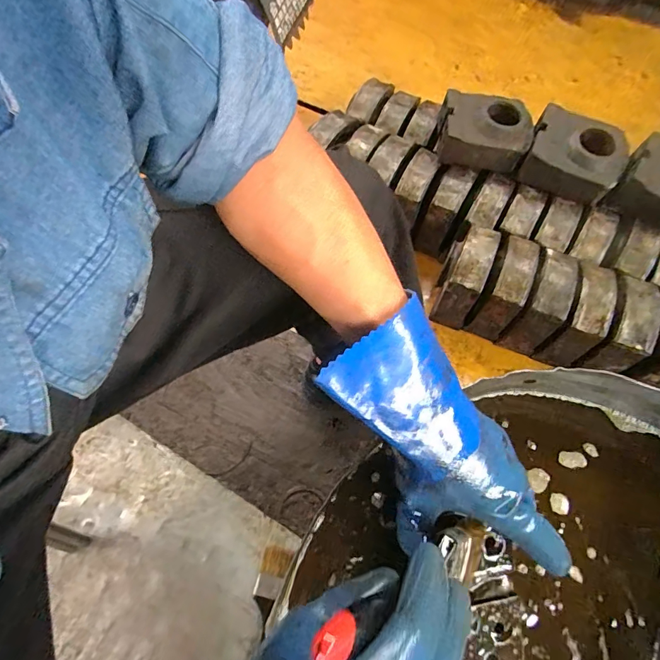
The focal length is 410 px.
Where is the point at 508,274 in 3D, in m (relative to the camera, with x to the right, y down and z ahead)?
(0.338, -0.105, 0.779)

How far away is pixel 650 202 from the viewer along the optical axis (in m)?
0.832

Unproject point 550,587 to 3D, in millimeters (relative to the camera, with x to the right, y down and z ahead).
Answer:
(223, 260, 415)

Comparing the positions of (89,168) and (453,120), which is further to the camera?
(453,120)

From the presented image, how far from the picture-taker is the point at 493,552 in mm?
350

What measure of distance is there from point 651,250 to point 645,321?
0.173m

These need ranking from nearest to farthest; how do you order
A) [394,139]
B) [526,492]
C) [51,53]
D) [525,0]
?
1. [51,53]
2. [526,492]
3. [394,139]
4. [525,0]

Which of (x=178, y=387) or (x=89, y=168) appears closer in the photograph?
(x=89, y=168)

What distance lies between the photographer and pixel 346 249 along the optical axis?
0.977 ft

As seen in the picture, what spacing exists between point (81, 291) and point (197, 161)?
111 millimetres

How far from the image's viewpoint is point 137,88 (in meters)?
0.212

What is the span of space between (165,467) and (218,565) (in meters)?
0.194

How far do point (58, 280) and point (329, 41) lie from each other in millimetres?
1550

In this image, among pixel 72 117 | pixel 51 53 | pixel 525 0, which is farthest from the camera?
pixel 525 0

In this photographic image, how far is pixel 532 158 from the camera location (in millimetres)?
856

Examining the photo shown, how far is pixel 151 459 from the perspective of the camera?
761mm

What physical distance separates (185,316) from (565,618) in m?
0.471

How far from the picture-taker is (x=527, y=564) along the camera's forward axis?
425 millimetres

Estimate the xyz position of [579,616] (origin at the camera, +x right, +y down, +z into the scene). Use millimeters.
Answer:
(245, 282, 404)

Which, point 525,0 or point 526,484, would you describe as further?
point 525,0

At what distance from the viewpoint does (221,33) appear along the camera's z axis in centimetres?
25.0

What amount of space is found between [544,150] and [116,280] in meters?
0.893

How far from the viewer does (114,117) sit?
0.706 ft
